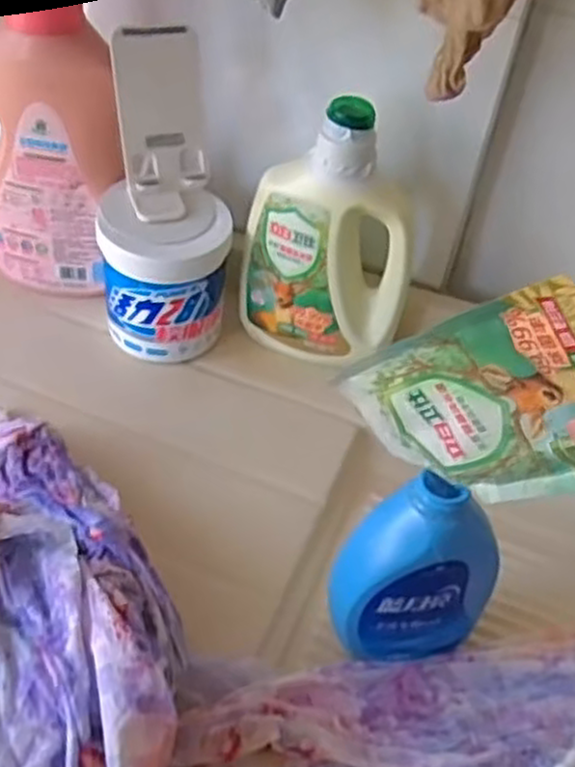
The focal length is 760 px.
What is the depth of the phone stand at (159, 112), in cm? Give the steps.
Edge pixels: (152, 27), (172, 221)
Physical size ≈ 15.2 cm
Apparent size = √((172 - 152)² + (221 - 27)²) = 195 px
Distance from the camera = focal length · physical size / apparent size = 760 · 15.2 / 195 = 59.2 cm
